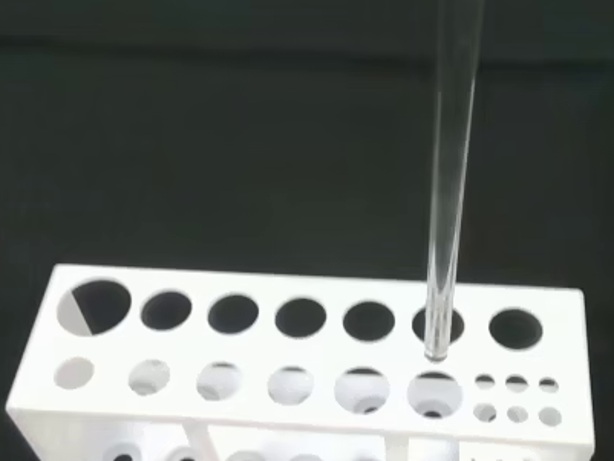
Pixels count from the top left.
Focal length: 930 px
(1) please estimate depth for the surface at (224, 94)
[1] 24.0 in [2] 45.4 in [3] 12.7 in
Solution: 1
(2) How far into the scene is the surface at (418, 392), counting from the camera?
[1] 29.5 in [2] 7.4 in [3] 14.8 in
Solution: 3
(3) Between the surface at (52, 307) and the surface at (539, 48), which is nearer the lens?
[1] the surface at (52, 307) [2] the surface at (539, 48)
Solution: 1
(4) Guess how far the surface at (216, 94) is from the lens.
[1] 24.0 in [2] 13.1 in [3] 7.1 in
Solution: 1
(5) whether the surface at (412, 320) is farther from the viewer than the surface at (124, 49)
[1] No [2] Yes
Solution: 1
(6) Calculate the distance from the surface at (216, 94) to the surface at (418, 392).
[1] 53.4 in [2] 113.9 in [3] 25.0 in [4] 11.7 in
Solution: 4
